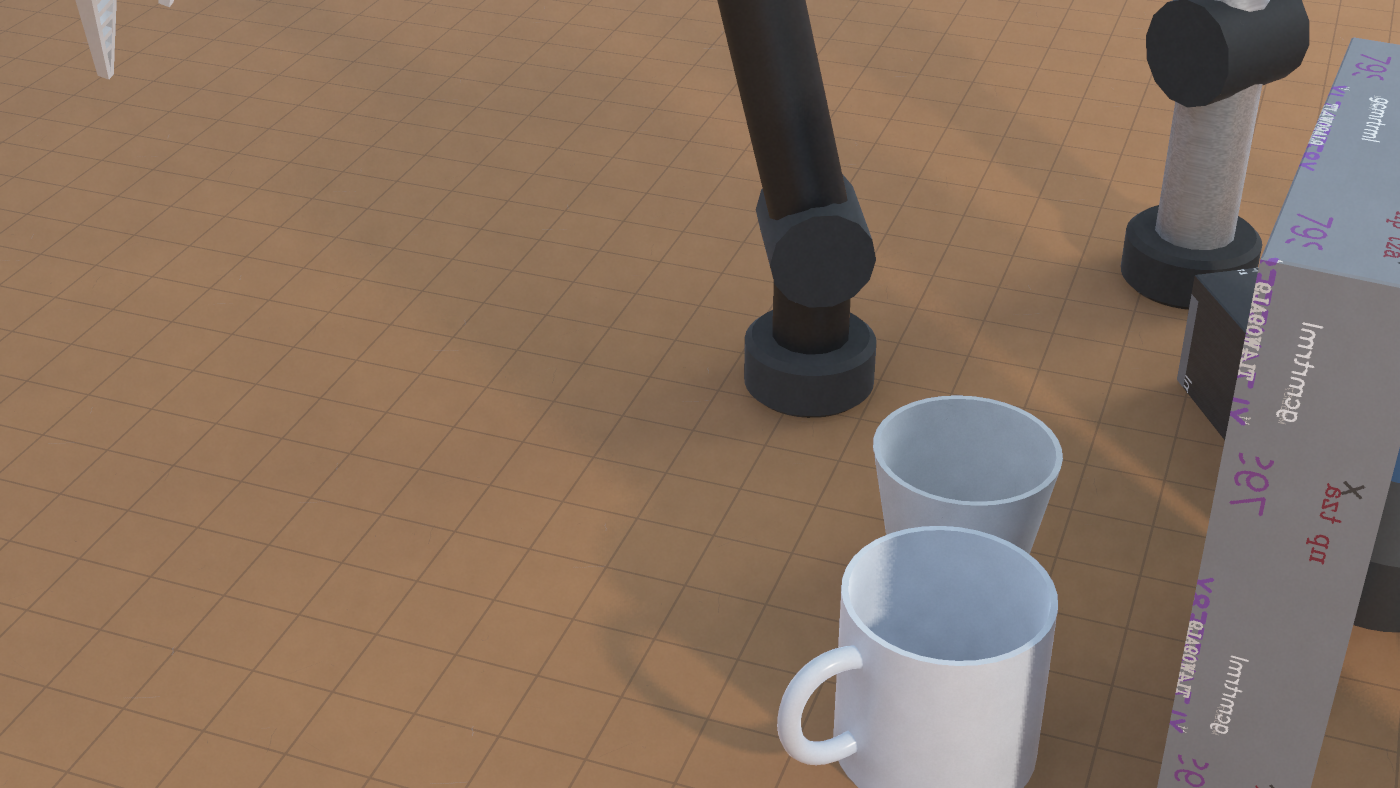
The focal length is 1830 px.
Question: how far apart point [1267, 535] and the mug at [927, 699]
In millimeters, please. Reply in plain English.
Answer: A string stretched from point [1267, 535] to the mug at [927, 699] would measure 173 mm.

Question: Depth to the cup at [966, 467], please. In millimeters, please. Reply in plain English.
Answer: The cup at [966, 467] sits 928 mm from the camera.

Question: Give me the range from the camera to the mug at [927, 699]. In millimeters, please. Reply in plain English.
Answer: Seen from the camera, the mug at [927, 699] lies at a depth of 751 mm.

